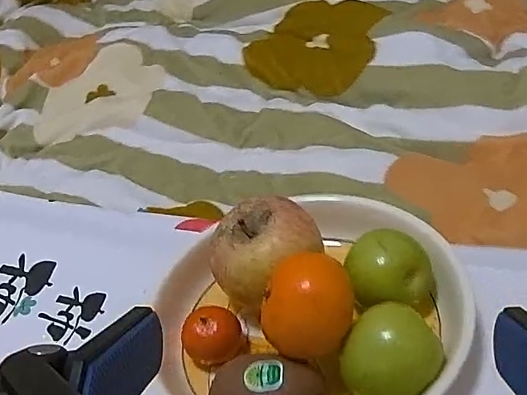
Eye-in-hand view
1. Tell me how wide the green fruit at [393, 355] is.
roughly 55 mm
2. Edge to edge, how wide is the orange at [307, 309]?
I'd put it at 48 mm.
